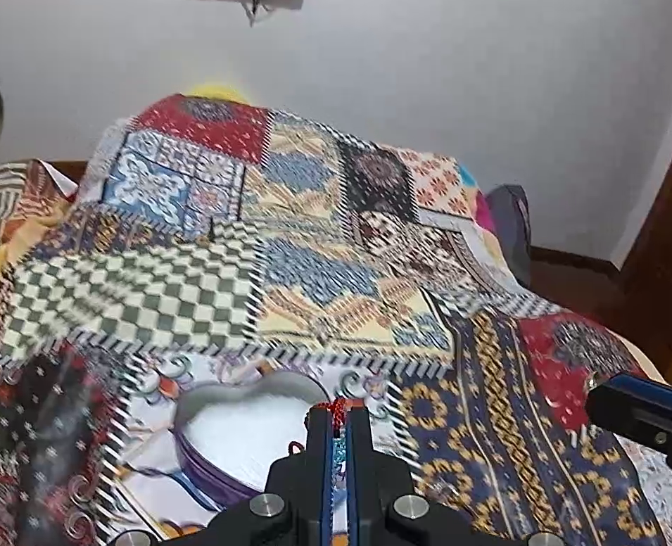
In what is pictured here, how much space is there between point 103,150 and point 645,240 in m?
2.23

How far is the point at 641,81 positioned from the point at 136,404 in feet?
7.08

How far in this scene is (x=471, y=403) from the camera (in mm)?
331

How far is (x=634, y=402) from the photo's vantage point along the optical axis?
118 mm

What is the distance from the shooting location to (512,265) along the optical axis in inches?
58.50

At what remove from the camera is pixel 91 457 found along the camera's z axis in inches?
8.72

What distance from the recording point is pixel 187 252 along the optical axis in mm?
378

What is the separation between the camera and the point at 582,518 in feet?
0.78

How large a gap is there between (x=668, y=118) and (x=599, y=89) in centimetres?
52.1

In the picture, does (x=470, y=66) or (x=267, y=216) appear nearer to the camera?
(x=267, y=216)

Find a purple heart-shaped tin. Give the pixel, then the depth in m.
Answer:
(242, 429), 0.239 m

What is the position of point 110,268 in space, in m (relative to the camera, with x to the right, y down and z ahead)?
(-0.209, -0.008, 0.363)

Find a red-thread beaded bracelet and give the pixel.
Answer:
(338, 409)

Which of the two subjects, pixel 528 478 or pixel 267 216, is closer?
pixel 528 478

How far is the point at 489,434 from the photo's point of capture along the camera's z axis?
310 millimetres

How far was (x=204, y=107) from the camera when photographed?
2.398ft

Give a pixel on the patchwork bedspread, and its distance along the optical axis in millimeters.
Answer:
(481, 443), 299 millimeters

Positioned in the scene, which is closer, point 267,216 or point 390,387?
point 390,387

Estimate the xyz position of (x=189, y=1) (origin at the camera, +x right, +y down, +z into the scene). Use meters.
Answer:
(-0.471, -0.891, 1.147)

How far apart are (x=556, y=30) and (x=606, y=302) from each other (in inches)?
51.35
